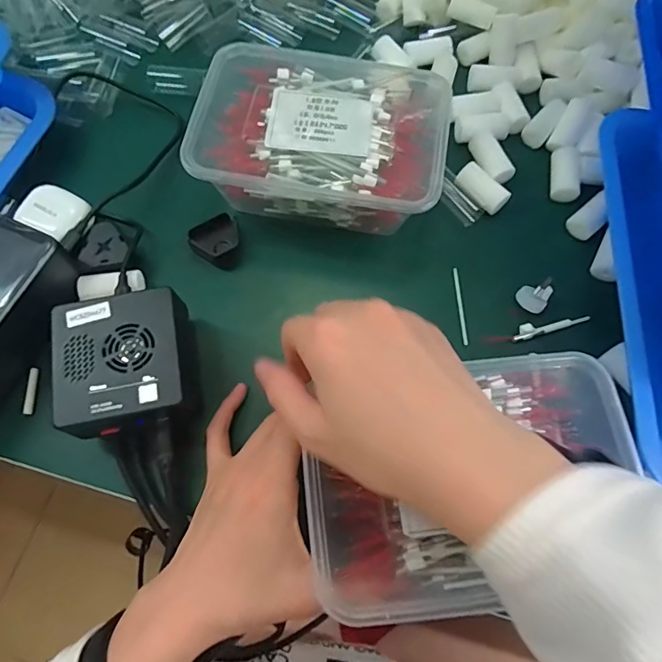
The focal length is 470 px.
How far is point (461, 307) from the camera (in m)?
0.336
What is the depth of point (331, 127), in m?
0.316
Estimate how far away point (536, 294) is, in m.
0.319
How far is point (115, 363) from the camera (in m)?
0.268
